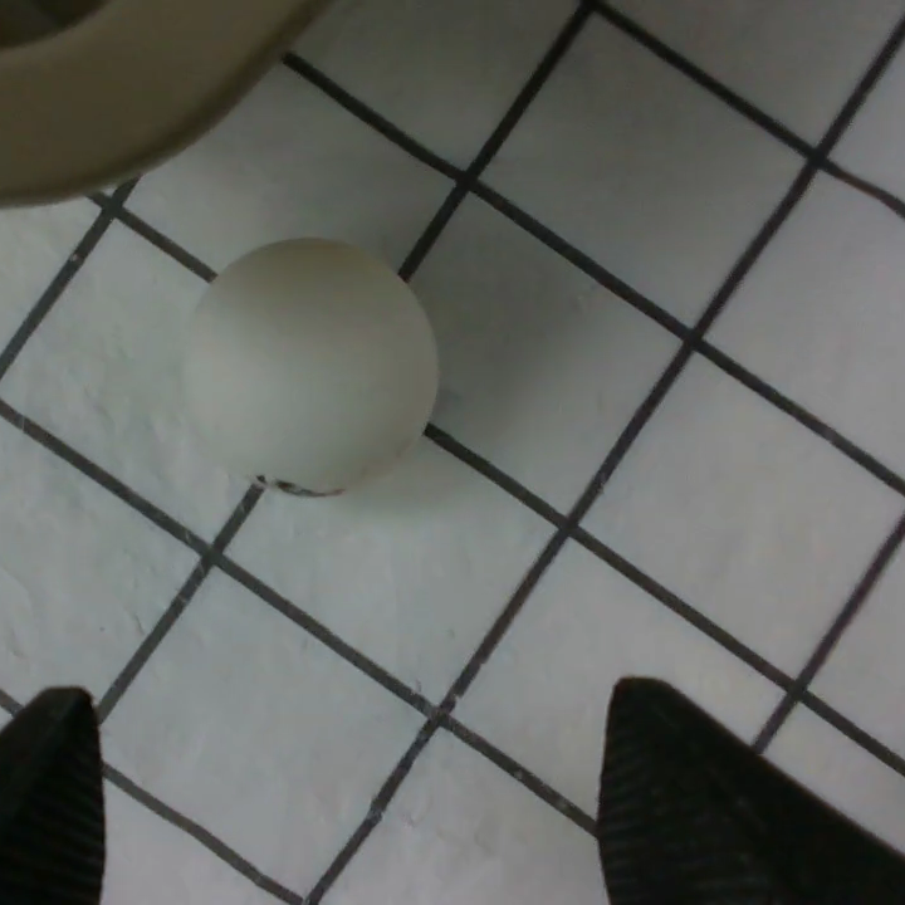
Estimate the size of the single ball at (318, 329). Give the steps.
True size ≈ 3.9 cm
Opposite edges: (291, 493), (333, 240)
Size in pixels = √((333 − 291)² + (493 − 240)²) = 256 px
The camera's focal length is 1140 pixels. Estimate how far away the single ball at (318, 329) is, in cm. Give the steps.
Depth = focal length × true size ÷ size in pixels = 1140 × 3.9 ÷ 256 = 17.4 cm
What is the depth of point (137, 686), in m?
0.194
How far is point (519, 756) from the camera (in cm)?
19.7
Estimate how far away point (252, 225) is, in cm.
19.8
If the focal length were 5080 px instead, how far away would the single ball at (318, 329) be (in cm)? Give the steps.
Depth = focal length × true size ÷ size in pixels = 5080 × 3.9 ÷ 256 = 77.4 cm
